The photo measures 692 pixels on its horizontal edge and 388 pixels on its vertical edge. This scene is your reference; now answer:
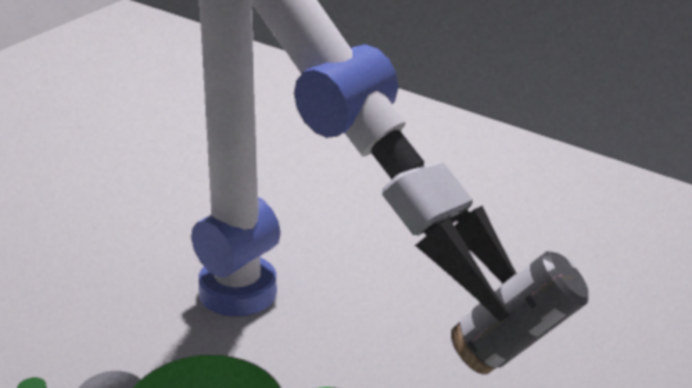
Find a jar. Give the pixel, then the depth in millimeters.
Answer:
[529, 312], 1212 millimeters

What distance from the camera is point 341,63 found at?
127.7 cm

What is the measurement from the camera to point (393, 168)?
1272 mm

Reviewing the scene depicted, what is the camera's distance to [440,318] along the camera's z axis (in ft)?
5.095

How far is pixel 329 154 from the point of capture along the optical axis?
6.297ft

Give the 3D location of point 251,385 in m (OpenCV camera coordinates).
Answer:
(-0.109, 0.221, 1.357)

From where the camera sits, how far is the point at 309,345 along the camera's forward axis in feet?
4.920

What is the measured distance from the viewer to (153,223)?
5.691 feet

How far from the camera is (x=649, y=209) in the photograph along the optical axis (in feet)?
5.871

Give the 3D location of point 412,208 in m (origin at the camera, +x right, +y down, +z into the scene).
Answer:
(0.069, 0.015, 1.220)

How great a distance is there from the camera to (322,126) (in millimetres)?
1290
